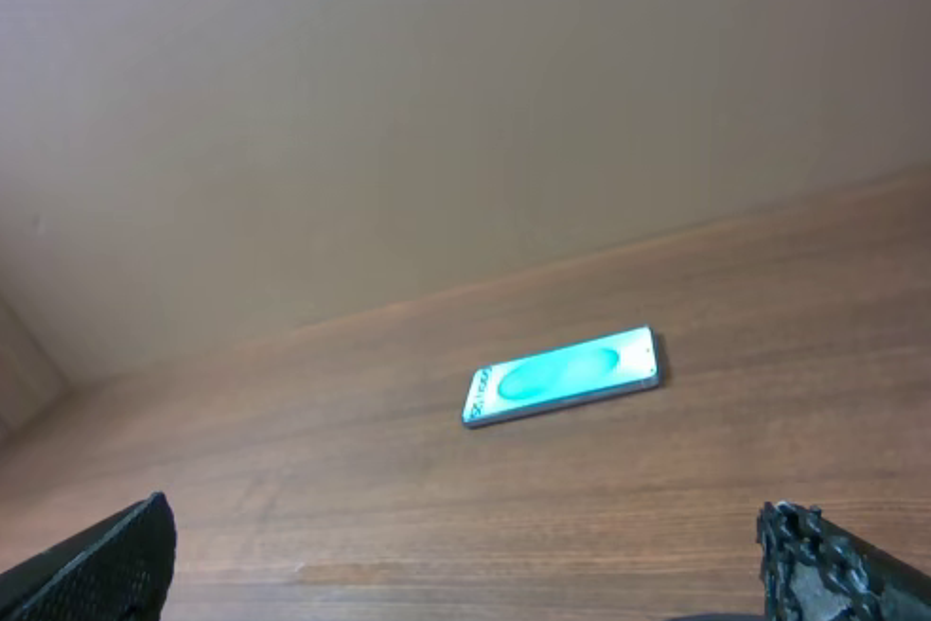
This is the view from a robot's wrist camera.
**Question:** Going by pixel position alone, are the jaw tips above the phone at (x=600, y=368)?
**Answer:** no

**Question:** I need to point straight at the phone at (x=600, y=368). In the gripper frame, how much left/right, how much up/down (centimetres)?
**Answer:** 9.0 cm right; 15.0 cm down

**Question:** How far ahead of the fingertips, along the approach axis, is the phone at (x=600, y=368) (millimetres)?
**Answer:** 309 mm

